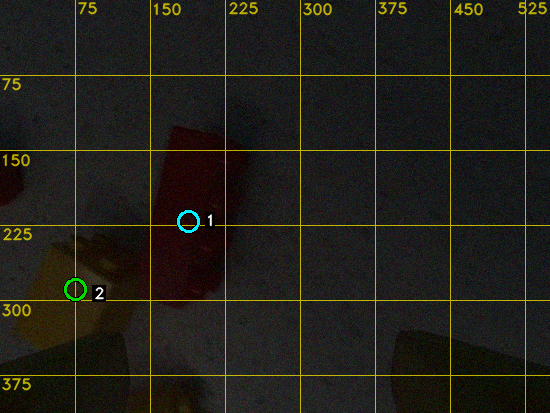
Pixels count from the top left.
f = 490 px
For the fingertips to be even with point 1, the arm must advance 8.0 centimetres.
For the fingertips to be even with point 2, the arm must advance 7.6 centimetres.
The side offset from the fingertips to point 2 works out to 6.7 centimetres left.
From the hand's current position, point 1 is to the left.
